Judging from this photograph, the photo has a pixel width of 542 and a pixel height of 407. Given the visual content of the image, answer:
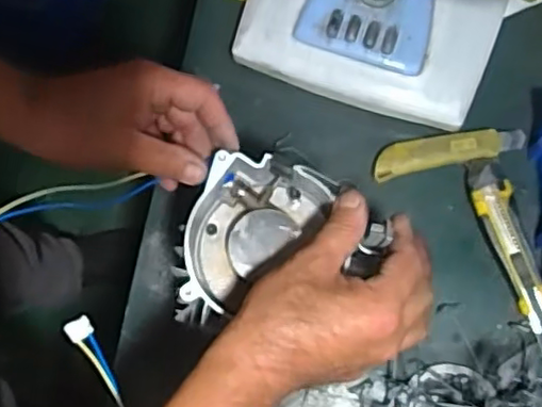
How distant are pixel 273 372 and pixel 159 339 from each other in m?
0.272

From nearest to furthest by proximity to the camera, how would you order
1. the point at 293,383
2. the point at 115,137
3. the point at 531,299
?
the point at 293,383 < the point at 115,137 < the point at 531,299

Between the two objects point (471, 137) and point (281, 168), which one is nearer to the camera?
point (281, 168)

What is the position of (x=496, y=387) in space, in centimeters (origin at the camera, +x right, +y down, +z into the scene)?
(20.8, 16.9, 62.2)

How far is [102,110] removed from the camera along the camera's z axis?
435 millimetres

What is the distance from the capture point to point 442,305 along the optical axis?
2.100ft

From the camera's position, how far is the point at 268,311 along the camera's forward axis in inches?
15.15

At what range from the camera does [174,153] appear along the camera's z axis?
46.1 centimetres

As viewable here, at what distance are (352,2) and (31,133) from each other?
0.337 m

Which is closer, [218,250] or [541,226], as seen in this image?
[218,250]

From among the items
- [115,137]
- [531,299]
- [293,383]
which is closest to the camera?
[293,383]

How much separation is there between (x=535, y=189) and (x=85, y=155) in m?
0.439

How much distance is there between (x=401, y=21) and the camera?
2.076ft

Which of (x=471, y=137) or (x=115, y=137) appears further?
(x=471, y=137)

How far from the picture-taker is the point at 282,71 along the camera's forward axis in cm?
65.8

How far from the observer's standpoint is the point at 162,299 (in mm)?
642

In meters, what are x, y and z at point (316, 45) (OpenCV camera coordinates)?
(0.043, -0.150, 0.639)

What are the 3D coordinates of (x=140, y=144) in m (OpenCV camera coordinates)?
(-0.088, -0.040, 0.451)

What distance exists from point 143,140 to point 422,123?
31.3 cm

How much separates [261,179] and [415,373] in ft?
0.845

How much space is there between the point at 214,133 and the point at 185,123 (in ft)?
0.081

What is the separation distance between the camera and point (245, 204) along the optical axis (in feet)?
1.571

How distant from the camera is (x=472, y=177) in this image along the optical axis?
644 mm
